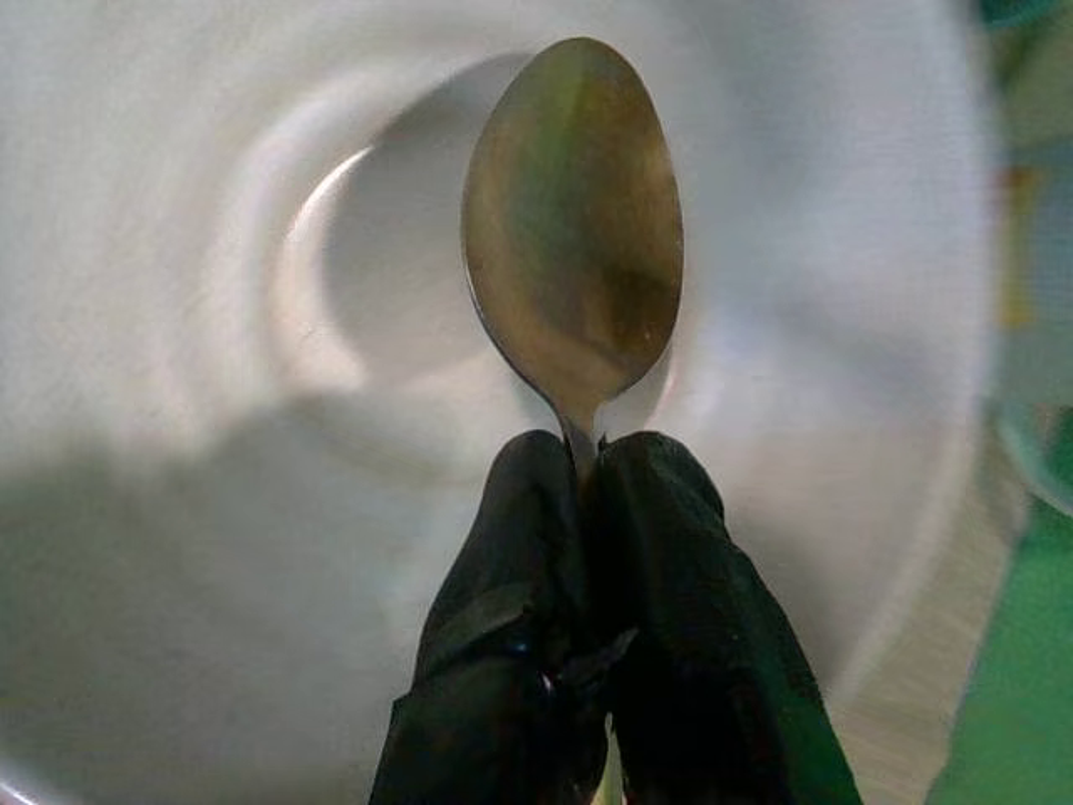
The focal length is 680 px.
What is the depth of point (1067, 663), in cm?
19.4
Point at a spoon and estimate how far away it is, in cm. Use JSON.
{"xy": [572, 213], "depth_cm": 11.2}
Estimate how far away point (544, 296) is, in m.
0.111
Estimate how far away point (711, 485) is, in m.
0.094
